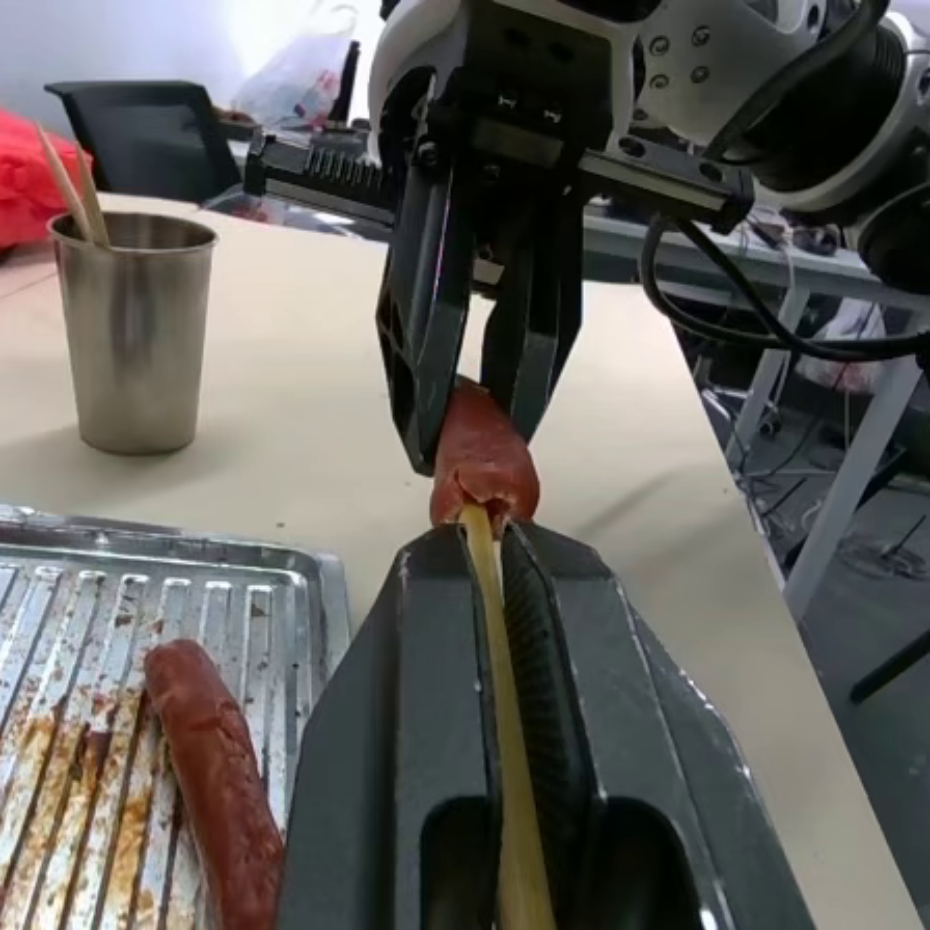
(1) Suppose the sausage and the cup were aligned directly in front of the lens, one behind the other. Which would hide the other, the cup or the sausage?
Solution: the sausage
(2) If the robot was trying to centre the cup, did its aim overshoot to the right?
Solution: yes
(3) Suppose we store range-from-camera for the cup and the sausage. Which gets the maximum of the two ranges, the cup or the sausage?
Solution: the cup
